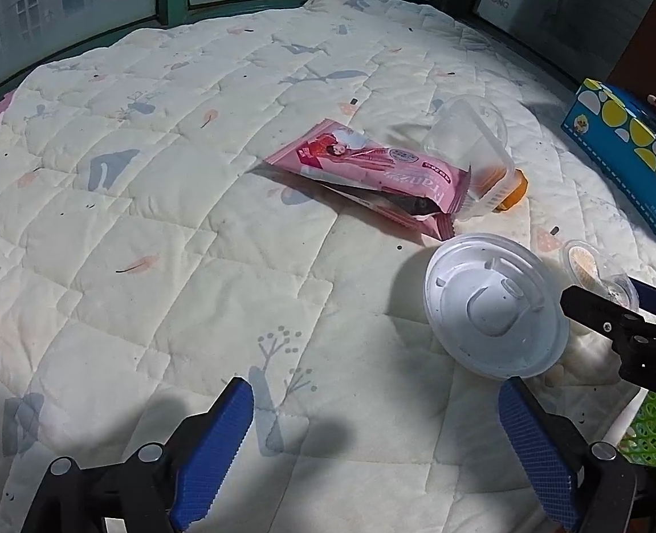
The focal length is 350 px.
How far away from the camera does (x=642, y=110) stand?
0.962 ft

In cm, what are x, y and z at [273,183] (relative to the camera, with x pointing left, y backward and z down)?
(3.8, -23.8, -5.7)

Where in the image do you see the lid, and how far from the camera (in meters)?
(493, 304), 0.198 meters

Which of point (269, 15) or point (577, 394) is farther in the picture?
point (269, 15)

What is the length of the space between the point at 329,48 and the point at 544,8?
2.673 feet

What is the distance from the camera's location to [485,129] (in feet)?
0.712

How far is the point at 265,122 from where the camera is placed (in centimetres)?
28.1

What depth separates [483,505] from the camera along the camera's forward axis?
131 millimetres

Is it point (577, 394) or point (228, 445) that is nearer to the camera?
point (228, 445)

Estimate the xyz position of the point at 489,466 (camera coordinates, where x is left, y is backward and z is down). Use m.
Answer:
(-0.079, -0.143, 0.101)

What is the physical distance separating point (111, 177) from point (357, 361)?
0.225m

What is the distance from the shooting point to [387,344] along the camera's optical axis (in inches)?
7.06

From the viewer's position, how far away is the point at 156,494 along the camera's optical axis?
0.195 feet

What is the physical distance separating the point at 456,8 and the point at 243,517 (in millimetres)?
967

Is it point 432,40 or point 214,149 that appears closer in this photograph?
point 214,149

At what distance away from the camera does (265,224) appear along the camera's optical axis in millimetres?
217

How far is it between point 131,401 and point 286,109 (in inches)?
10.27

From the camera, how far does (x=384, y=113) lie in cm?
30.8
